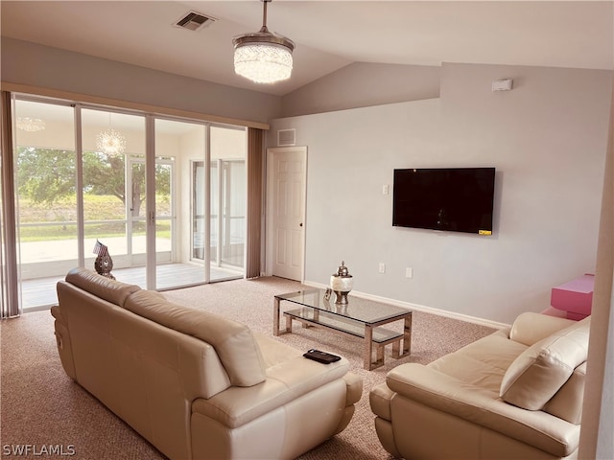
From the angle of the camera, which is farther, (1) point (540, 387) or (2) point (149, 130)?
(2) point (149, 130)

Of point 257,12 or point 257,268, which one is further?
point 257,268

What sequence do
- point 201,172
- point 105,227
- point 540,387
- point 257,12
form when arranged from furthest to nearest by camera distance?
1. point 201,172
2. point 105,227
3. point 257,12
4. point 540,387

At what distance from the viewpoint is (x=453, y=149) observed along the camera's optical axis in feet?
16.1

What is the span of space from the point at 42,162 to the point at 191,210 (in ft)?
6.60

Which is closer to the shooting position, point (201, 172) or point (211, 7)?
point (211, 7)

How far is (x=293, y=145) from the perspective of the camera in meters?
6.63

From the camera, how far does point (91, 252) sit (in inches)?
206

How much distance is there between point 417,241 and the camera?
526 centimetres

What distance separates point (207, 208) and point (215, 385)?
4.75 metres

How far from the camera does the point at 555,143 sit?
4219 millimetres

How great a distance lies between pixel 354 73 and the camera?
20.1ft

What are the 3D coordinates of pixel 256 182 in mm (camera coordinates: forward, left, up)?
(6902, 804, 758)

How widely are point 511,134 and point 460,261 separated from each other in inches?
57.6

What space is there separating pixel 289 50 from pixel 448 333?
3118 millimetres

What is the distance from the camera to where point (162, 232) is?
5.92 m

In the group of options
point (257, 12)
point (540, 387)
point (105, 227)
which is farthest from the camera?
point (105, 227)

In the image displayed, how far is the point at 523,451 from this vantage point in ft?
5.75

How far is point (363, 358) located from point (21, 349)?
295cm

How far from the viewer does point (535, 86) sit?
4.29m

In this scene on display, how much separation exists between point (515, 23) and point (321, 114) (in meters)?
3.45

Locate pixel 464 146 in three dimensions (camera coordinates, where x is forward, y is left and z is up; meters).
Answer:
(4.81, -1.76, 0.93)

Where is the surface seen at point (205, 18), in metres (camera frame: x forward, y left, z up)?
(4.50, 1.05, 2.20)
